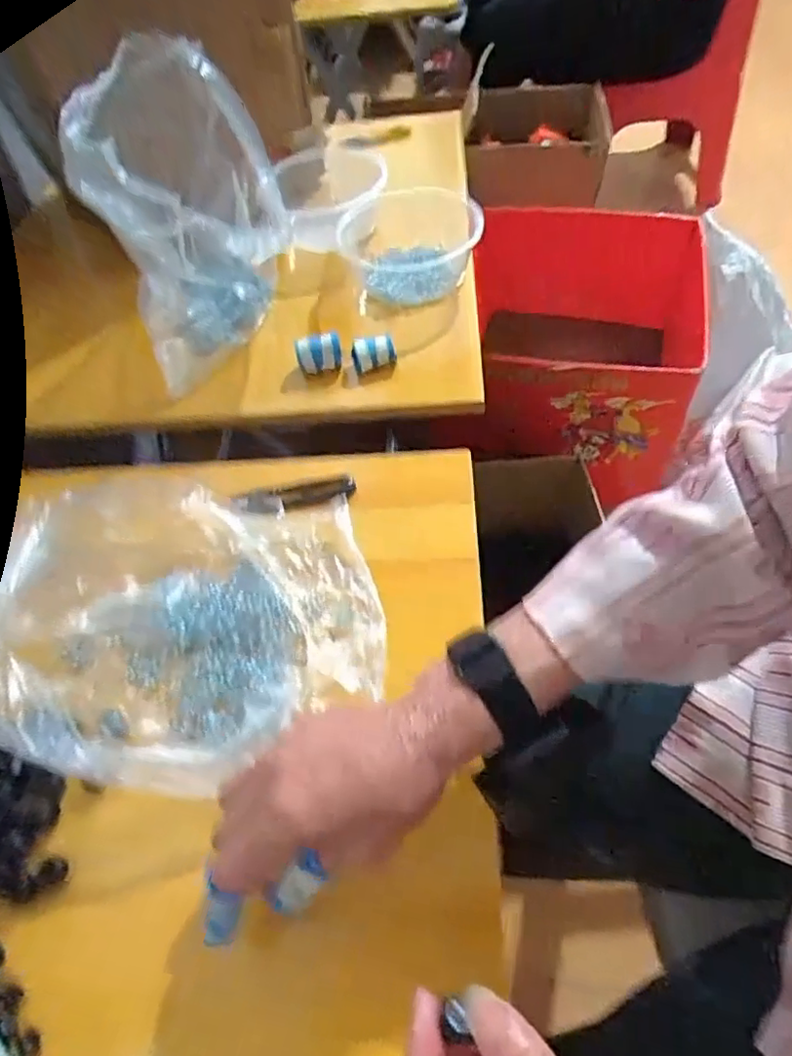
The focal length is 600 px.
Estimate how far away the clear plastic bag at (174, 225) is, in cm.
54.9
